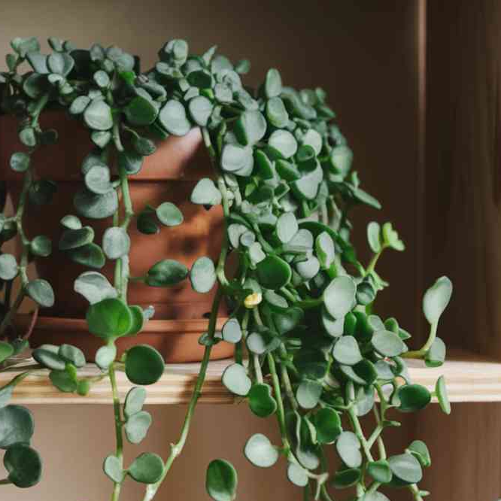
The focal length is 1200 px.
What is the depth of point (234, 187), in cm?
61.7
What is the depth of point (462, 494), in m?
0.732
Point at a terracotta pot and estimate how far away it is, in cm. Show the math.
Position in the image: (145, 248)
Edge pixels: (11, 116), (214, 356)
Apparent size = √((214 − 11)² + (356 − 116)²) = 314 px
True size ≈ 17.0 cm
Depth = focal length × true size ÷ apparent size = 1200 × 17.0 ÷ 314 = 65.0 cm
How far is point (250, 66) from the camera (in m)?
0.847
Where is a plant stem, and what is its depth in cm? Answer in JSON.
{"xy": [170, 460], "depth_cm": 58.8}
